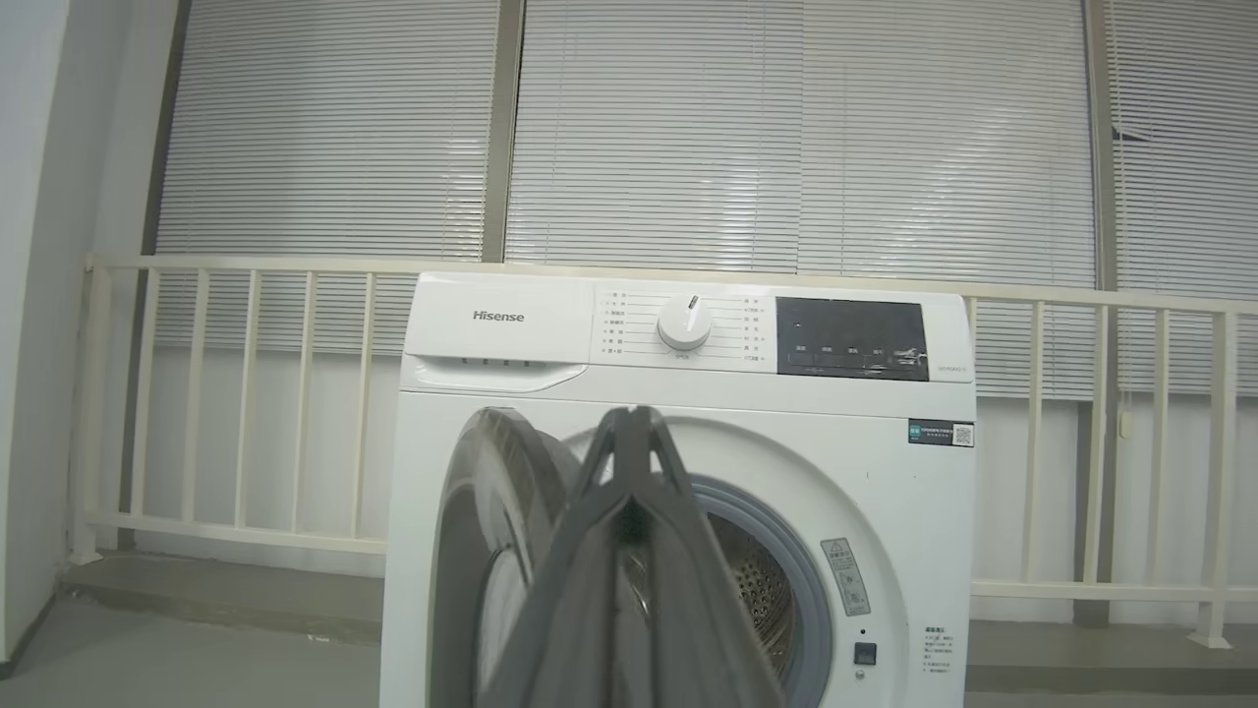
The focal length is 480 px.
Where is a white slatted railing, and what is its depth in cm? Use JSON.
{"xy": [111, 268], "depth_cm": 134.6}
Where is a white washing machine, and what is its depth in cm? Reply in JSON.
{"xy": [806, 382], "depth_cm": 48.1}
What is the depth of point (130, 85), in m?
1.572
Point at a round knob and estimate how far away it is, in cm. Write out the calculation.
Pixel: (683, 327)
Opposite edges: (684, 295), (684, 350)
Apparent size = 350 − 295 = 55 px
Real size ≈ 5.6 cm
Depth = focal length × real size ÷ apparent size = 480 × 5.6 ÷ 55 = 48.9 cm
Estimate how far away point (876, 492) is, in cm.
47.4
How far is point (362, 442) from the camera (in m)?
1.347
